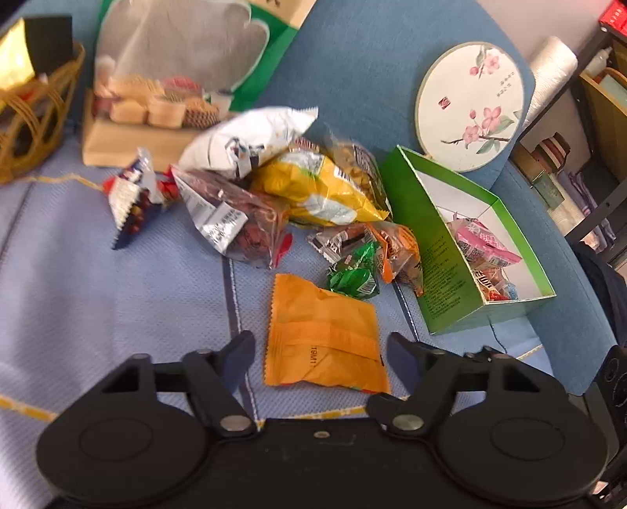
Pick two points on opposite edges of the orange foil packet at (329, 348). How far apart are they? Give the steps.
Physical size ≈ 5.9 cm
Edge pixels: (327, 386), (333, 292)
Size in pixels = sqrt((333 - 327)^2 + (386 - 292)^2) = 94 px
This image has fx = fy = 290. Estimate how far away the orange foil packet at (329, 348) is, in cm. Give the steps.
Distance = focal length * physical size / size in pixels = 290 * 5.9 / 94 = 18.2 cm
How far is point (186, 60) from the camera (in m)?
0.15
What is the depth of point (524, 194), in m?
0.41
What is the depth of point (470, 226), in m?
0.25
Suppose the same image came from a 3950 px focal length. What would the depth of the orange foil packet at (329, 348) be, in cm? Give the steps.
Distance = focal length * physical size / size in pixels = 3950 * 5.9 / 94 = 247.9 cm
